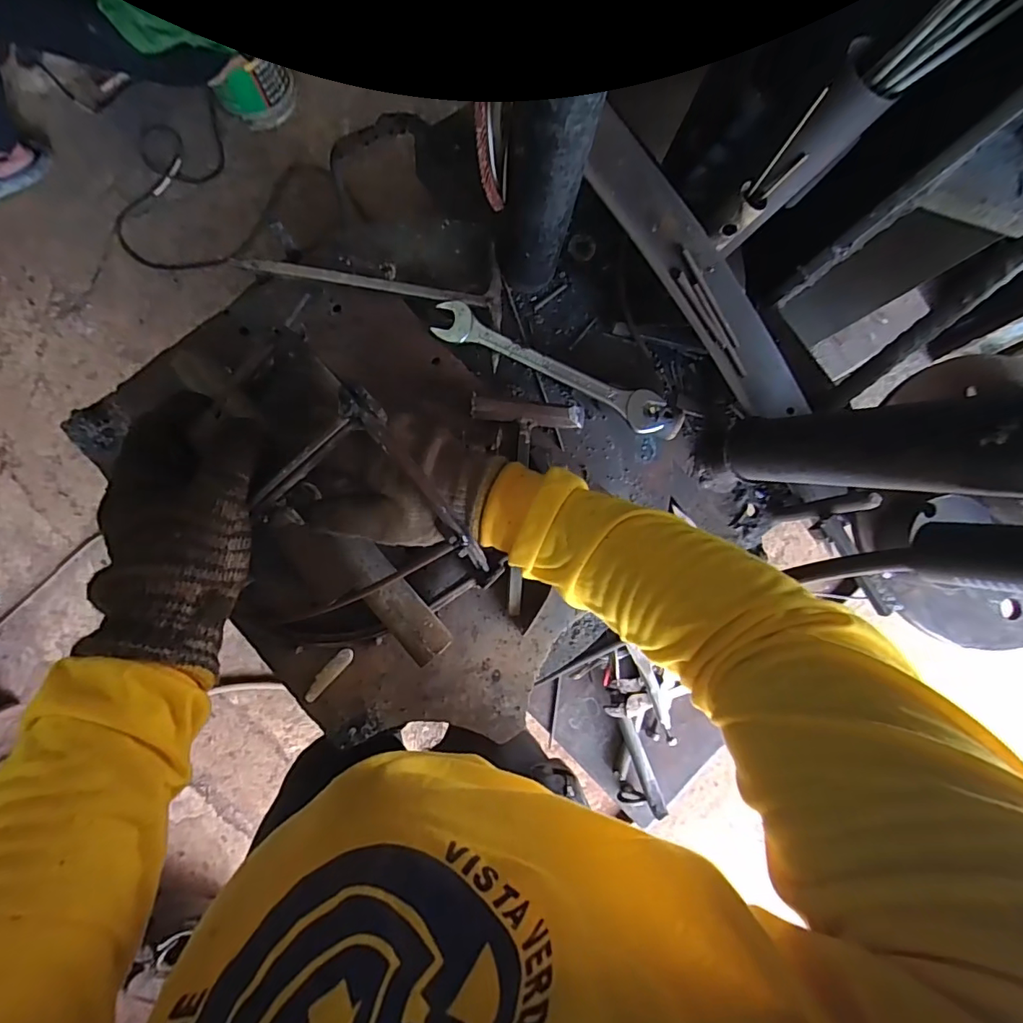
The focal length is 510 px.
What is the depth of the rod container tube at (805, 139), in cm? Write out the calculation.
Edges: (869, 45), (714, 245)
Physical span ≈ 18.8 cm
Span in the image = √((869 − 714)² + (245 − 45)²) = 253 px
Distance from the camera = focal length × physical span / span in the image = 510 × 18.8 / 253 = 37.9 cm
